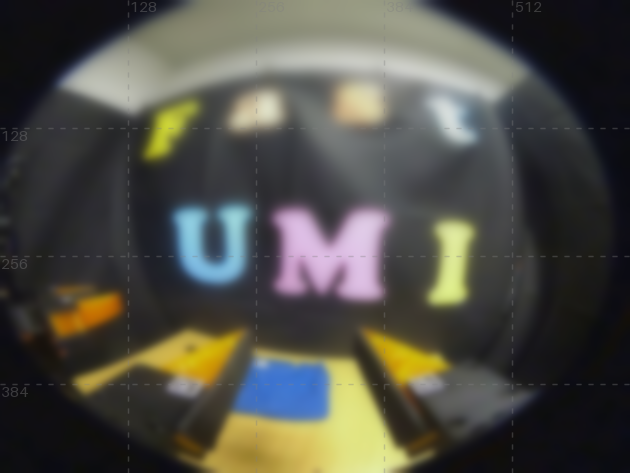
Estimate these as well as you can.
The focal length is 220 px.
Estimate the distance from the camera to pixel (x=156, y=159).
approximately 27 in
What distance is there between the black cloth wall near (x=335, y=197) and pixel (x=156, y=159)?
approximately 32 in
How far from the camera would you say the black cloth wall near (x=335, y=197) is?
approximately 26 in
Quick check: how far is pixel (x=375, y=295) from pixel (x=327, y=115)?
approximately 29 in
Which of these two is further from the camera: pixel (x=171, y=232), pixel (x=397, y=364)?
pixel (x=171, y=232)
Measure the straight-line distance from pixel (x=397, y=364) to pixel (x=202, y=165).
approximately 34 in
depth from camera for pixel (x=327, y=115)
approximately 26 in
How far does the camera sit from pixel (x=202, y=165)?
approximately 27 in
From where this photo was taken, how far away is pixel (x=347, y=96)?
approximately 26 in
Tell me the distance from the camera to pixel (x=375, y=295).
approximately 25 in
